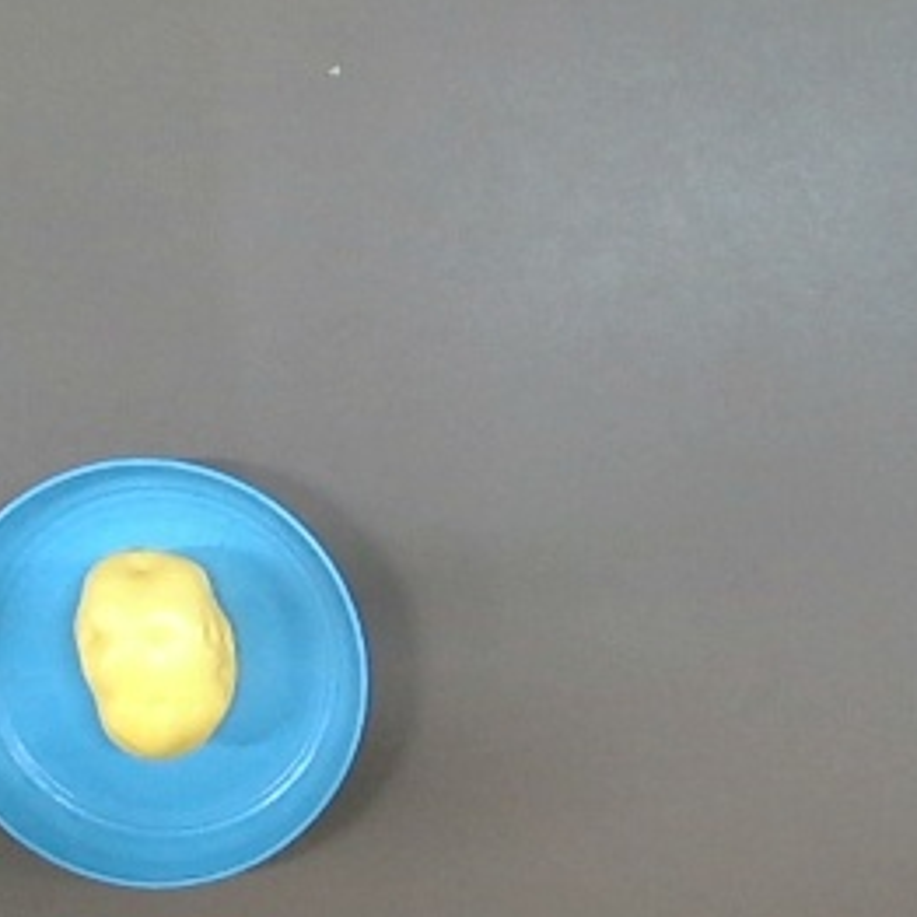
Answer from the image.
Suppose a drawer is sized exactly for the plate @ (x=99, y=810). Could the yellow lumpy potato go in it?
Yes.

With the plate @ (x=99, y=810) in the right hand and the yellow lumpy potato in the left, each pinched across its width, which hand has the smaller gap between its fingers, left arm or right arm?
Left arm.

